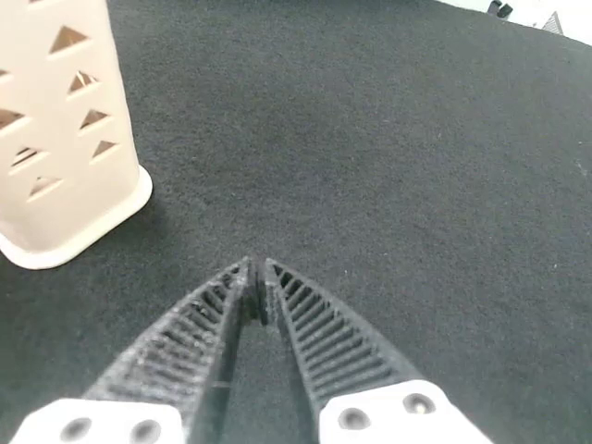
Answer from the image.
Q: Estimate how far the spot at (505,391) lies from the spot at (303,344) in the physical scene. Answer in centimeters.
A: 13.2 centimeters or so.
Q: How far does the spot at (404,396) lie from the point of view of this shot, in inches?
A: 3.2 inches or so.
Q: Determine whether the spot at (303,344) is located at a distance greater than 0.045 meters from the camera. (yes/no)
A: Yes.
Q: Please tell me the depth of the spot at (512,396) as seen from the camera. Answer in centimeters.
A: Roughly 18.3 centimeters.
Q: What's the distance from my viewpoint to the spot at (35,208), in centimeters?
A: 16.5 centimeters, roughly.
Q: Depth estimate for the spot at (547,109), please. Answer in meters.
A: I'd say 0.309 meters.
